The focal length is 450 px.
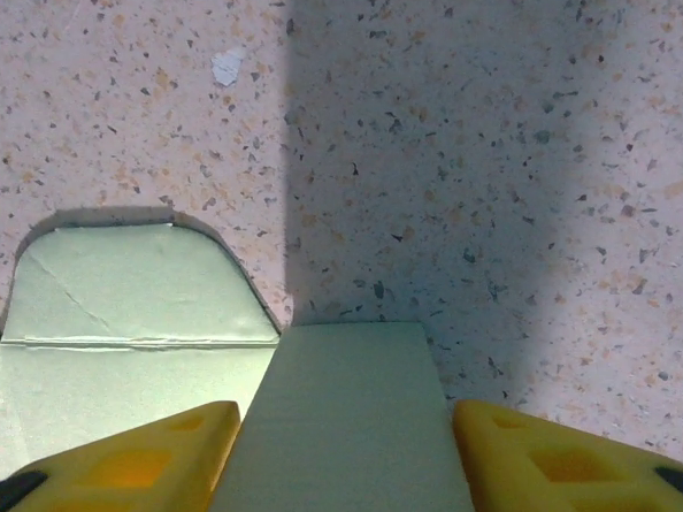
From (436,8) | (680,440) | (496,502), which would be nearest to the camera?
(496,502)

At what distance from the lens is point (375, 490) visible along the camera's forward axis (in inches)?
2.63

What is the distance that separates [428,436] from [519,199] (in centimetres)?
6.7

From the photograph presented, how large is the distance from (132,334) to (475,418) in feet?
0.367

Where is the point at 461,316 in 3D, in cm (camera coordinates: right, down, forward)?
(3.4, 1.7, 12.7)

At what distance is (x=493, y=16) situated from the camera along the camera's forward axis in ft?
0.349

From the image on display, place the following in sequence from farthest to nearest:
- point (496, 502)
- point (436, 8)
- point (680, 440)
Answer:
point (680, 440)
point (436, 8)
point (496, 502)

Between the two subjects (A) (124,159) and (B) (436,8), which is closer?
(B) (436,8)

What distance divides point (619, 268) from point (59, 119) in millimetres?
161

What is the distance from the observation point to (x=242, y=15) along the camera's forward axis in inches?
4.49

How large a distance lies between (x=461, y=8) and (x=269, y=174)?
2.49 inches

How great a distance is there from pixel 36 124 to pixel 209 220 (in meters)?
0.059

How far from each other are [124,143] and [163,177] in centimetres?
1.5

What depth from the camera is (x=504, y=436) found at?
2.86 inches

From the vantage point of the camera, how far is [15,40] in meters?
0.124

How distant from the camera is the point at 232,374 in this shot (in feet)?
0.469

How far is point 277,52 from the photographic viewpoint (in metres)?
0.115

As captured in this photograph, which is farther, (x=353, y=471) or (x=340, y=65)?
(x=340, y=65)

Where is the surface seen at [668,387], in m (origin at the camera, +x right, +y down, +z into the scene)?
(0.091, 0.036, 0.124)

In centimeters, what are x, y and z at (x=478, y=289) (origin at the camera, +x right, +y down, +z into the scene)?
(3.8, 0.9, 12.5)

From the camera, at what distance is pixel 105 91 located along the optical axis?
12.4cm

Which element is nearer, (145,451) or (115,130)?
(145,451)

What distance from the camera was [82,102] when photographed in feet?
0.414
